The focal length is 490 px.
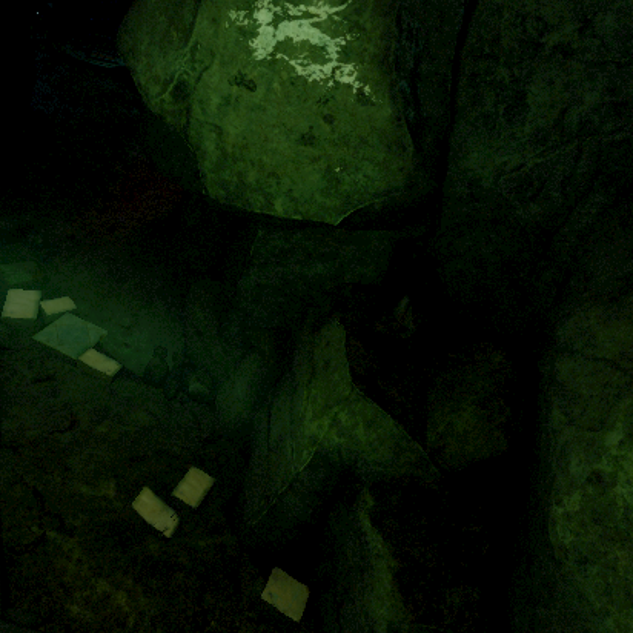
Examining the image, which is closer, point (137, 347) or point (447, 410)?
point (447, 410)

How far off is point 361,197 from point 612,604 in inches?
143

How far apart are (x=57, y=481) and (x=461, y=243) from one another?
18.0 feet

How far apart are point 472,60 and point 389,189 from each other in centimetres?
147

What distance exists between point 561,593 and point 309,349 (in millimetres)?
3247

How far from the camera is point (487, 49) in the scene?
14.3 ft

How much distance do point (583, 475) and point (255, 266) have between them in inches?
160

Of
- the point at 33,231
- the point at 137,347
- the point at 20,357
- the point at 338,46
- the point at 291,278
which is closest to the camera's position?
the point at 338,46

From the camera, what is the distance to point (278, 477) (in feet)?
18.5

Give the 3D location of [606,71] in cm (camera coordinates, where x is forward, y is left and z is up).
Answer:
(416, -260, 220)

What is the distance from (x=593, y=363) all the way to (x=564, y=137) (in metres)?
2.10

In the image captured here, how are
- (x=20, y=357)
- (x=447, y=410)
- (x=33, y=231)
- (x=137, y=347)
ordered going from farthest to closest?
(x=33, y=231) → (x=137, y=347) → (x=20, y=357) → (x=447, y=410)

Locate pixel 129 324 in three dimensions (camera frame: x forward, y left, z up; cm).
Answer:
(819, 308, -10)

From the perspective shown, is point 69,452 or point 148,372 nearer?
point 69,452

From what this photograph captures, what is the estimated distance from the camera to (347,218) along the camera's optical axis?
4903 millimetres

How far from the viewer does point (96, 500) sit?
6111 millimetres

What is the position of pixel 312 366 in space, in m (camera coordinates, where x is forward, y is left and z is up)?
(5.70, 0.04, -0.53)

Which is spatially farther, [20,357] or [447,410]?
[20,357]

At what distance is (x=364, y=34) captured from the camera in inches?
150

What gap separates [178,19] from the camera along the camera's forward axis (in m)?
4.34

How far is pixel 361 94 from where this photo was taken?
162 inches

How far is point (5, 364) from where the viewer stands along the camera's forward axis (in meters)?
7.04

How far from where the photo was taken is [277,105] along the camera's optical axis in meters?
4.37
